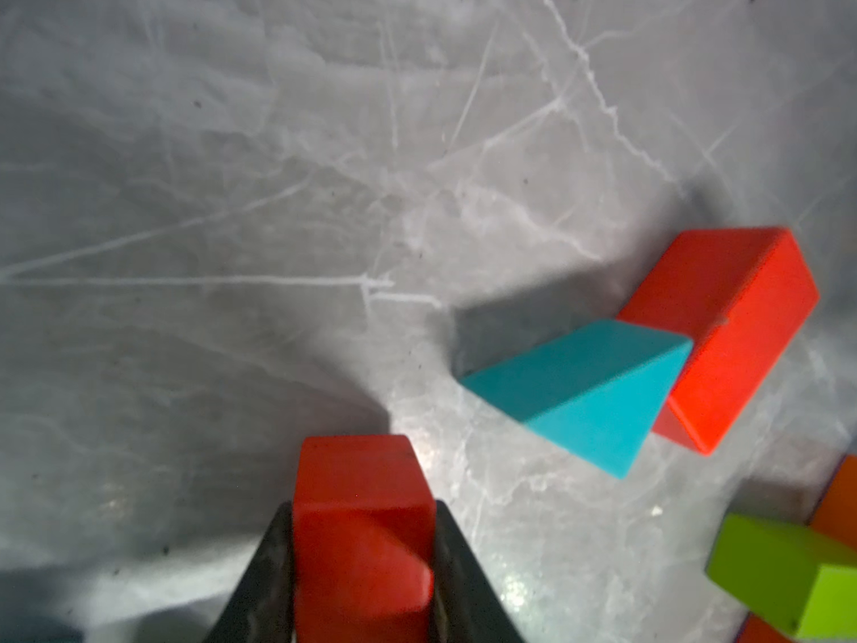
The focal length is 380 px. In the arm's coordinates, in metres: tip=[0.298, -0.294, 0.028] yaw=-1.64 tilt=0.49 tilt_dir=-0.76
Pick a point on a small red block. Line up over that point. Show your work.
Small red block: at (355, 469)
Where the gripper would land: (374, 519)
Offset right in the image ≈ -0.006 m
Offset up in the image ≈ 0.017 m
Image right, in the arm's axes = (cos(yaw), sin(yaw)) = (cos(-1.64), sin(-1.64)) = (-0.069, -0.998)
Image up, in the arm's axes = (-sin(yaw), cos(yaw)) = (0.998, -0.069)
Move = offset right * image right + offset up * image up = -0.006 * (-0.069, -0.998) + 0.017 * (0.998, -0.069) = (0.017, 0.005) m
Goal = tip + move = (0.298, -0.294) + (0.017, 0.005) = (0.315, -0.289) m
Distance to move = sqrt(0.017^2 + 0.005^2) = 0.018 m
Lined up already (within 0.02 m)? 0.018 < 0.02, so yes
